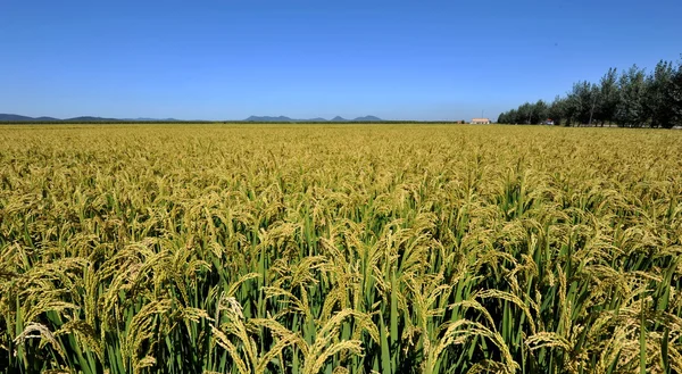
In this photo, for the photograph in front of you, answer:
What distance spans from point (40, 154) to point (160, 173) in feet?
21.2

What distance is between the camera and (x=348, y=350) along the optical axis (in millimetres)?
2020

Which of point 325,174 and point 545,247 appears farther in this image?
point 325,174

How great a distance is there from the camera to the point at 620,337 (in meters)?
1.29

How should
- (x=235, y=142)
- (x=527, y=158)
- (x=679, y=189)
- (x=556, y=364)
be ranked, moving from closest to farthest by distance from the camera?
(x=556, y=364) < (x=679, y=189) < (x=527, y=158) < (x=235, y=142)

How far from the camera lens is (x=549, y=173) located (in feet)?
21.0

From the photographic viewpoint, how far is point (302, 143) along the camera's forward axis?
49.9 ft

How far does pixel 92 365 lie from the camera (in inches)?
63.2

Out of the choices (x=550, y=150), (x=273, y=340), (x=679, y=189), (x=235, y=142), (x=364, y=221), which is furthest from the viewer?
(x=235, y=142)

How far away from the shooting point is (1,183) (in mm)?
5480

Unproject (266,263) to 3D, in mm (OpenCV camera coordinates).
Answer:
(-587, 601, 2799)

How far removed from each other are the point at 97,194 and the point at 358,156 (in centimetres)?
557

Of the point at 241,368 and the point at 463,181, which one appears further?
the point at 463,181

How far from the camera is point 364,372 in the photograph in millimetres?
2078

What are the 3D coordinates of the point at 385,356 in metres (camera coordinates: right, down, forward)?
(0.22, 0.82, 1.72)

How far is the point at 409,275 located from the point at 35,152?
13.6m

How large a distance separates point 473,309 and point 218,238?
2.19 meters

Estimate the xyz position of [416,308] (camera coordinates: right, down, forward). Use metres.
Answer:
(0.39, 0.63, 1.85)

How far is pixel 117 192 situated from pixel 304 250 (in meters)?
2.81

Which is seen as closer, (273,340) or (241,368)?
(241,368)

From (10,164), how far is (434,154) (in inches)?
388

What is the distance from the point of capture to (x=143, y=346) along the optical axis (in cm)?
207

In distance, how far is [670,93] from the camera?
5897 cm
